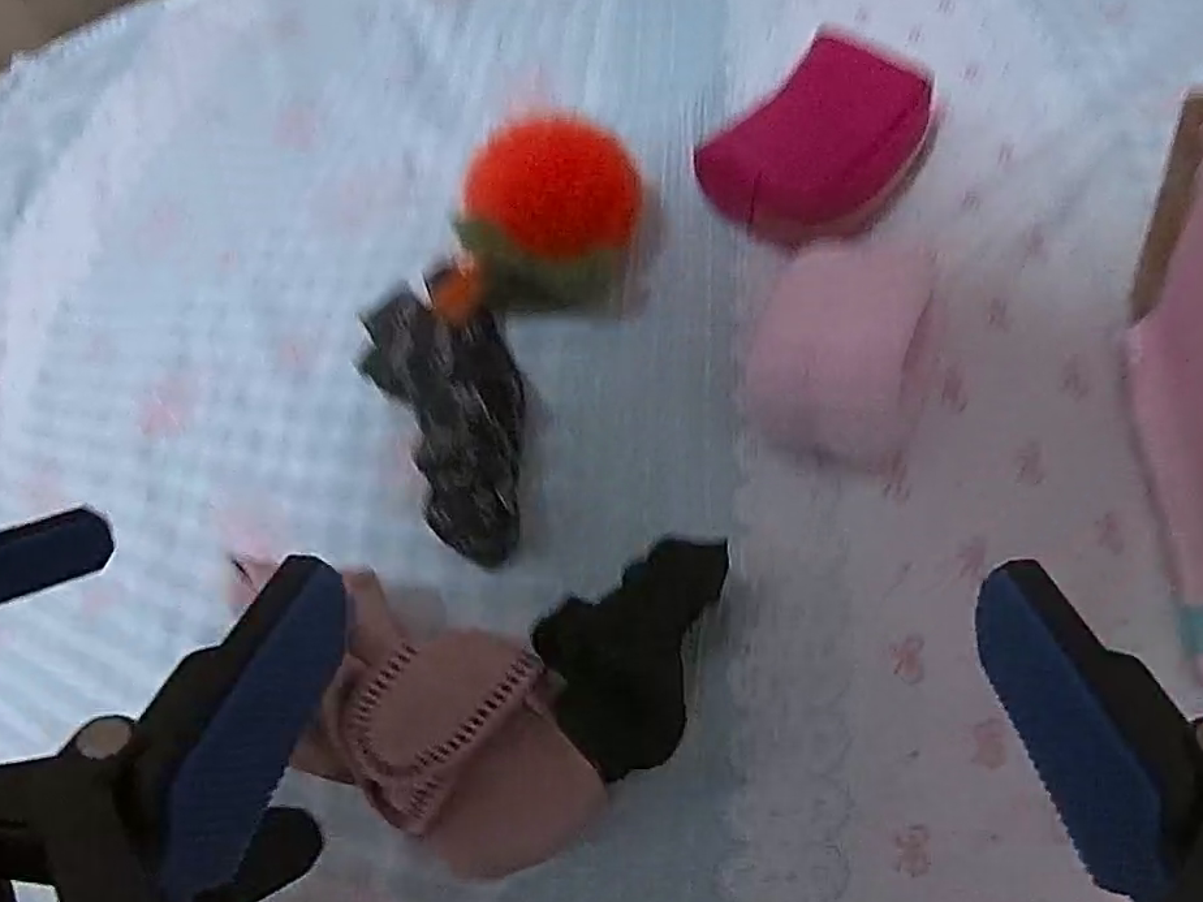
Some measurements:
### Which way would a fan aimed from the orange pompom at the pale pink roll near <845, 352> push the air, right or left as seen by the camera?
right

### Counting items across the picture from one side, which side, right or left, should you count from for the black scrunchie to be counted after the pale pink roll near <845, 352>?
right

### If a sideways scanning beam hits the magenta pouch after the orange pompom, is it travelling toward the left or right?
right

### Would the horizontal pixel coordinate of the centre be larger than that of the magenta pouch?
no

